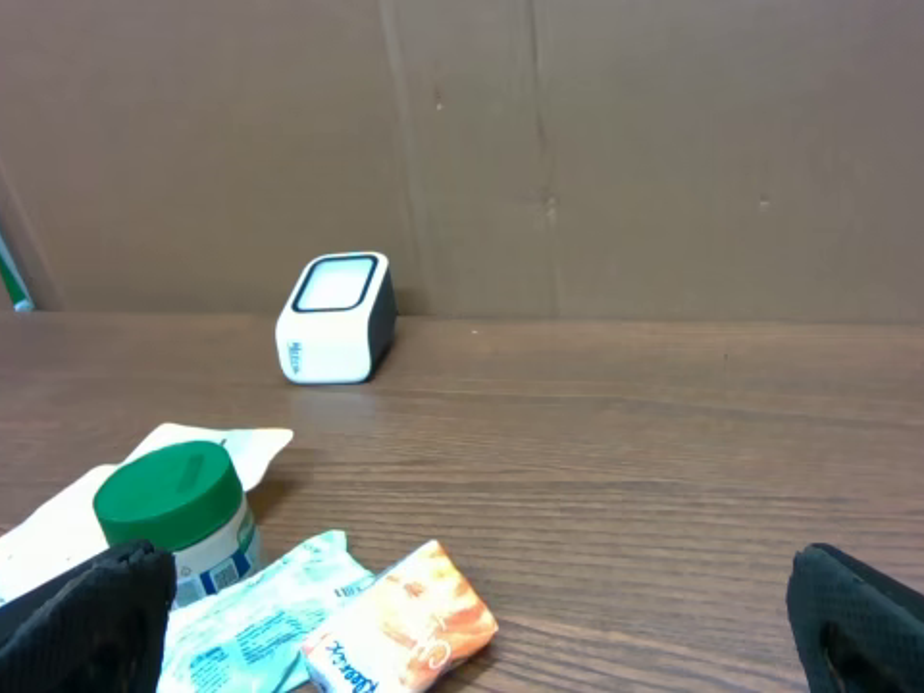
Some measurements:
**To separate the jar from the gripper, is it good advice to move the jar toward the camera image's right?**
no

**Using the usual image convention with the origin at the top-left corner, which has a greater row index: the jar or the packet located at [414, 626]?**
the packet

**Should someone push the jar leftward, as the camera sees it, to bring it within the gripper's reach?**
no

